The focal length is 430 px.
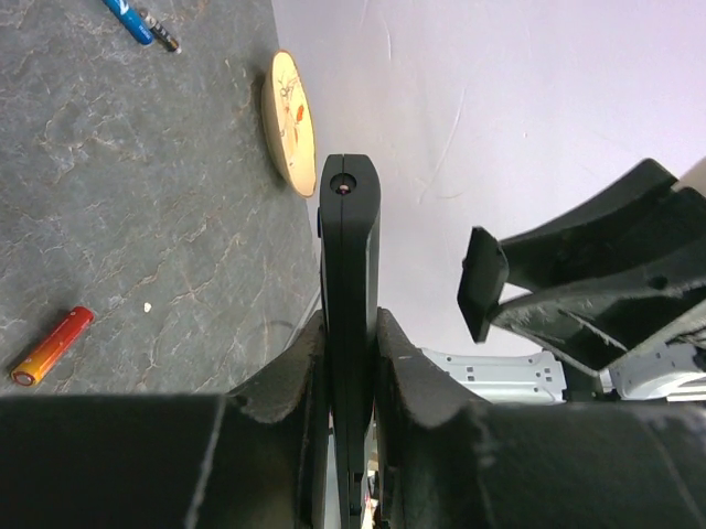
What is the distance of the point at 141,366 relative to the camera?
26.0cm

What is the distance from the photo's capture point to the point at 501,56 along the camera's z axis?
65.7cm

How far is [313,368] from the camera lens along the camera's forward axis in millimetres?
94

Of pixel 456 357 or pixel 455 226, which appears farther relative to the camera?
pixel 455 226

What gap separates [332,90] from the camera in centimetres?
68.7

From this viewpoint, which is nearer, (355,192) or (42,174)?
(355,192)

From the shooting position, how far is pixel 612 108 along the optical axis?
0.67 m

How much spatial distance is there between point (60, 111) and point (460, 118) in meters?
0.59

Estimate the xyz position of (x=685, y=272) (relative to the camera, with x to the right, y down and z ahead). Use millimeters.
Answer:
(156, 3, 205)

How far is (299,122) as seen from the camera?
66.2 centimetres

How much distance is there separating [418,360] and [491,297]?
0.434ft

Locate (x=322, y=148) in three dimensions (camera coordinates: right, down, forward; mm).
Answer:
(-62, -195, 717)

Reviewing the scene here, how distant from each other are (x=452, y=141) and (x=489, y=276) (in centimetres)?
53.3

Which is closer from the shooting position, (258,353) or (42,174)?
(42,174)

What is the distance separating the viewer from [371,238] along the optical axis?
0.302 ft

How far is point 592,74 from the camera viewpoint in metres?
0.65

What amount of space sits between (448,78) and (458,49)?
0.04 m

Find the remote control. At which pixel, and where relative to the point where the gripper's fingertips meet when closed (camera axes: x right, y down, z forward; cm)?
(350,244), offset (0.0, -2.4, -5.7)
